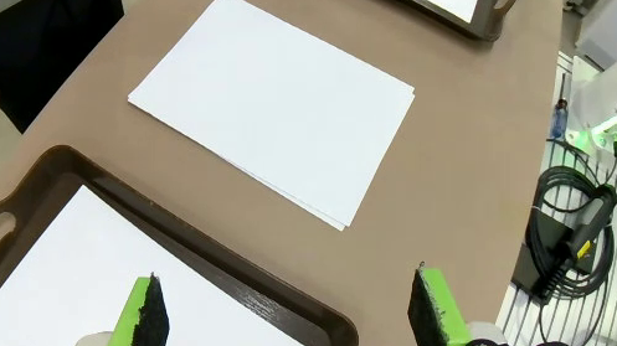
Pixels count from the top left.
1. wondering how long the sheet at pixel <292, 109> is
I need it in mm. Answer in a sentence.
It's about 294 mm long.
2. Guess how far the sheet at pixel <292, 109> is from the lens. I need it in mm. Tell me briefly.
536 mm.
